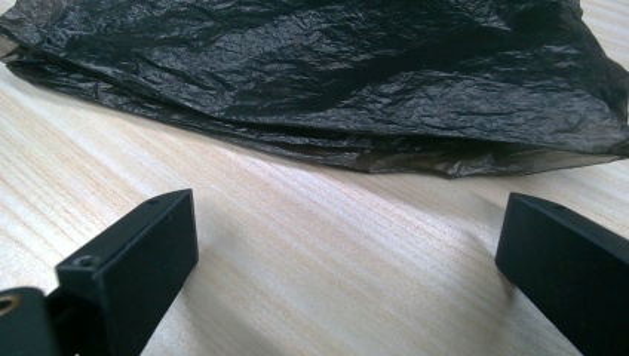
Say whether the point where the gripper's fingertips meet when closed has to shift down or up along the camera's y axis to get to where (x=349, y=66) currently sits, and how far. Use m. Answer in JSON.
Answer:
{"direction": "up", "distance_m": 0.050}

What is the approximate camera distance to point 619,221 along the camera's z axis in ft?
0.386

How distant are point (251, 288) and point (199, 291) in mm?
17

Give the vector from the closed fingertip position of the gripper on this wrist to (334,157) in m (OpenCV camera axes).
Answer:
(-0.001, -0.014, 0.014)

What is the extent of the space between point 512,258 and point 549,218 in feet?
0.056

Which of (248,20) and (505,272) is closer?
(505,272)

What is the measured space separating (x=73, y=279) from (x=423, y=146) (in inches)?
4.27

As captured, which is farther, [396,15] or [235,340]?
[396,15]

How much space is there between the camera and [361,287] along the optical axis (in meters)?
0.107

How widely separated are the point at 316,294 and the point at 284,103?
7.1 centimetres

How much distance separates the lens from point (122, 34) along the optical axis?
0.144 metres

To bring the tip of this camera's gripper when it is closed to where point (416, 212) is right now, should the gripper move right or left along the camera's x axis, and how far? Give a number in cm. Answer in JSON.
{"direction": "right", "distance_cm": 2.9}

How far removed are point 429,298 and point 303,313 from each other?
0.041 metres

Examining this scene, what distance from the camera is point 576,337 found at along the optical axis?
67 millimetres

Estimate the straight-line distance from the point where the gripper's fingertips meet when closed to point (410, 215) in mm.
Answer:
29

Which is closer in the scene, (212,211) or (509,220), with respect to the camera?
(509,220)

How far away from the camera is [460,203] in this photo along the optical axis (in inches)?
4.76

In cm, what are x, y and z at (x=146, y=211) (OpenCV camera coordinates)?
(-3.8, 0.8, 7.2)

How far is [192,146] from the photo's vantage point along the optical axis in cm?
13.5

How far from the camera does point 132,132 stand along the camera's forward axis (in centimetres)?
13.8

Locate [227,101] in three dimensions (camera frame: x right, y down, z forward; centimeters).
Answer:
(-3.4, -3.0, 12.7)

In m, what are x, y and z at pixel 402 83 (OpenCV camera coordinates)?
(0.033, -0.035, 0.119)

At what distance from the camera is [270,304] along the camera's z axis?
0.344 ft

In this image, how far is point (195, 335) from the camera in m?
0.100

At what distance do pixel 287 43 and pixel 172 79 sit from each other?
0.049m
